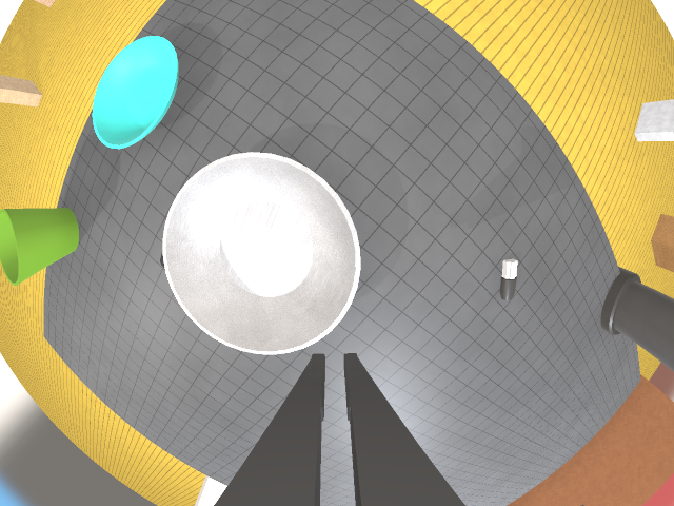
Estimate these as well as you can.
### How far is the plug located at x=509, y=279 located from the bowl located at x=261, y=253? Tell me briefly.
Looks like 0.203 m.

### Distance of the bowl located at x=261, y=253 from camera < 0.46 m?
Yes.

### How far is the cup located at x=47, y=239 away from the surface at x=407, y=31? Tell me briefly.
Approximately 0.368 m.

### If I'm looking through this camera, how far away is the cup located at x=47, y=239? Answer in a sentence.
The cup located at x=47, y=239 sits about 0.145 m away.

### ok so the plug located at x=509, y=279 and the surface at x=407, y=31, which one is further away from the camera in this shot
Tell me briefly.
Probably the plug located at x=509, y=279.

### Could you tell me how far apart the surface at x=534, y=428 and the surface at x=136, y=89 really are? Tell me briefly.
roughly 0.644 m

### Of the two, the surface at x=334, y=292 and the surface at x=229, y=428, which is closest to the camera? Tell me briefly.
The surface at x=334, y=292, I think.

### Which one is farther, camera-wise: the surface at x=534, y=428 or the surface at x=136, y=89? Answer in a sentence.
The surface at x=534, y=428, it's more distant.

